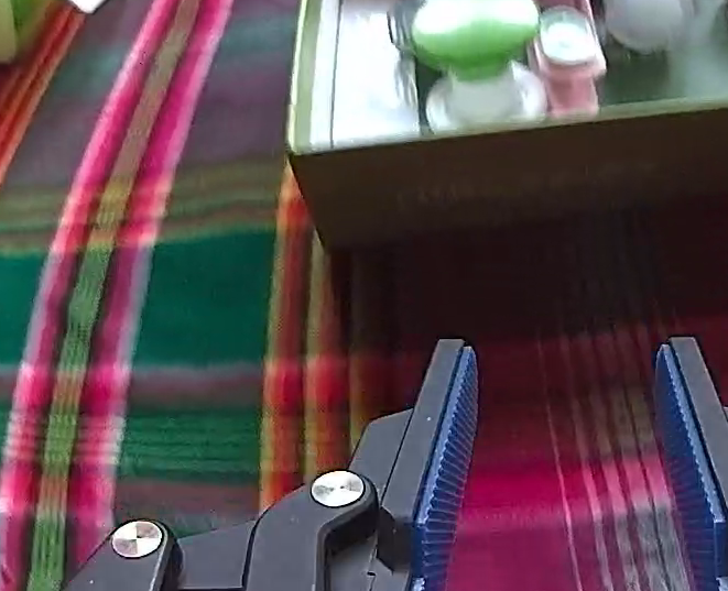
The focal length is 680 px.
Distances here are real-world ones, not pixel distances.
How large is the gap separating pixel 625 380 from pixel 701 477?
6.2 cm

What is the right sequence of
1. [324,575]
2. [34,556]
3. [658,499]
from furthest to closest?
[34,556] > [658,499] > [324,575]

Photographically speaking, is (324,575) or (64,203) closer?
(324,575)

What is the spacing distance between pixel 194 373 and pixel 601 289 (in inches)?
3.91

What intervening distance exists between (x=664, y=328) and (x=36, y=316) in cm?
16.7

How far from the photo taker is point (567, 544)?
0.407ft

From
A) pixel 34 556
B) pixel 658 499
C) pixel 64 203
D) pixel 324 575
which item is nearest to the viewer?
pixel 324 575

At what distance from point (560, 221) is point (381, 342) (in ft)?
0.174

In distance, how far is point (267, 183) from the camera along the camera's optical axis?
0.188 m

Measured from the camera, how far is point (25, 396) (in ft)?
0.553

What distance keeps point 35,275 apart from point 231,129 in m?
0.076

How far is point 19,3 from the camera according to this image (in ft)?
0.770

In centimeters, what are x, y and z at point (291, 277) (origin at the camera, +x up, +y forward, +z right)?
(0.4, 17.0, -1.8)

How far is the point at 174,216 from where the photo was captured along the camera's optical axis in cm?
18.9

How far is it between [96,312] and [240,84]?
87mm

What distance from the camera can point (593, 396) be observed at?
0.138m

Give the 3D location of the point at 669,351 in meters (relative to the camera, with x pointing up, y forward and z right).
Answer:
(-0.010, 0.105, 0.050)

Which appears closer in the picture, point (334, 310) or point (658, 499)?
point (658, 499)

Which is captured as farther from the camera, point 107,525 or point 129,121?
point 129,121

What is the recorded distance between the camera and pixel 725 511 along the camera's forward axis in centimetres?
7.1

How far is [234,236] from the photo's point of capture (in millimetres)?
181

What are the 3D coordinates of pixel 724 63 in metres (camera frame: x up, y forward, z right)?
(0.071, 0.177, 0.109)

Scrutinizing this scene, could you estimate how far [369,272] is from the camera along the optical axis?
0.545ft
